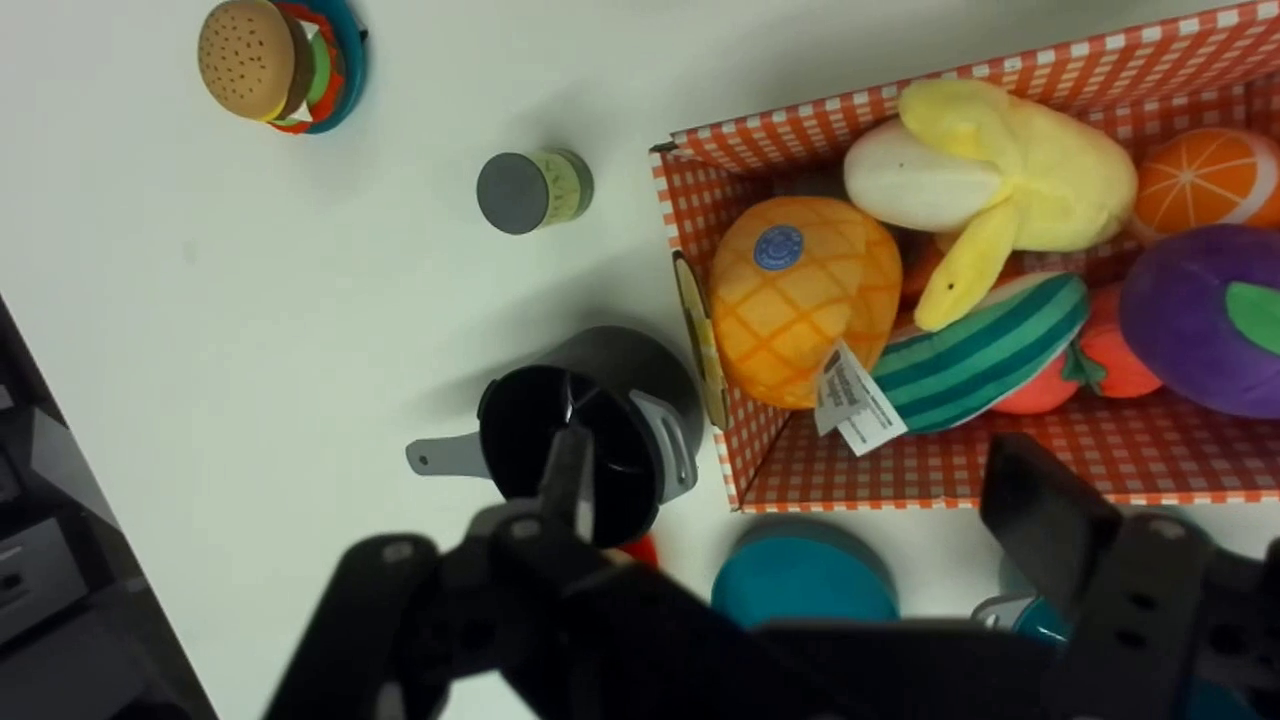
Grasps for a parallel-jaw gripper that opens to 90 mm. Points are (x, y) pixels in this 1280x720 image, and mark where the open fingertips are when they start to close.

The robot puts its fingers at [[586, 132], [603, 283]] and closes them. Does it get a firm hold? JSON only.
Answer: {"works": false, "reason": "slips"}

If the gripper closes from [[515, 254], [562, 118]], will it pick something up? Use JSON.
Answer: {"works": true}

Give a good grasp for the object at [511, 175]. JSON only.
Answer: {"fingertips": [[526, 133], [550, 246]]}

